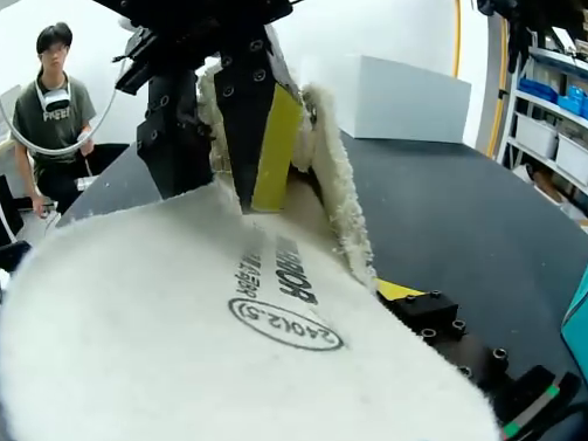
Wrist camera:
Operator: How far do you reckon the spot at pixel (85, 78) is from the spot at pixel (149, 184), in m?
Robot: Roughly 1.660 meters in a straight line.
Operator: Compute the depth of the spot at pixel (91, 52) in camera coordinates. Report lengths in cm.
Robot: I'd estimate 88.6 centimeters.
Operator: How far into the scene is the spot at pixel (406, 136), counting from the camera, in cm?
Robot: Maybe 40.5 centimeters.
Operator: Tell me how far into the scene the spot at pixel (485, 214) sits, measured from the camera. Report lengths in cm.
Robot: Its depth is about 20.7 centimeters.
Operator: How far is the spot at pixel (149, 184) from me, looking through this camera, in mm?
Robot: It's roughly 228 millimeters from the lens.
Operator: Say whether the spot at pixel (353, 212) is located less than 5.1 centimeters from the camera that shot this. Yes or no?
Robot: No.
